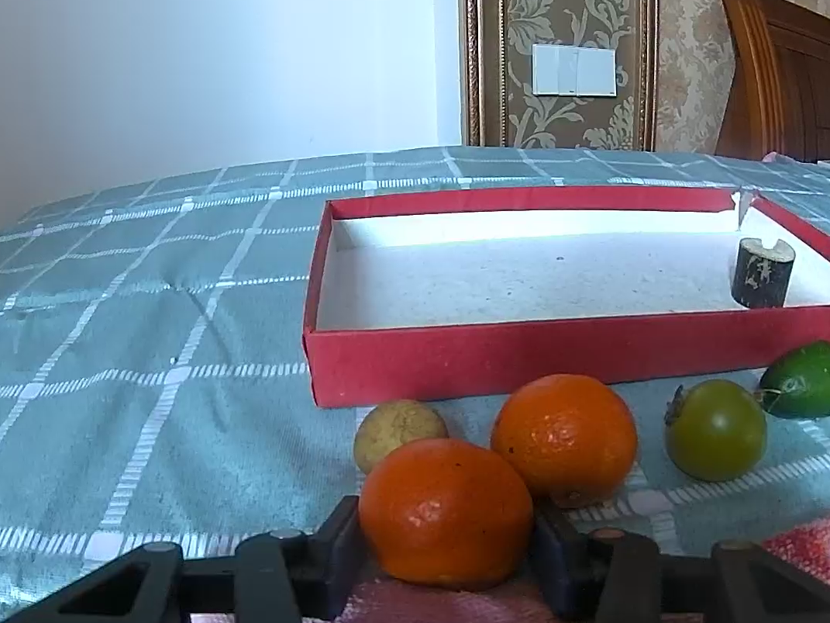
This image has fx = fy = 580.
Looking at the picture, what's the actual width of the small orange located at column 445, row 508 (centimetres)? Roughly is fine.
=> 4 centimetres.
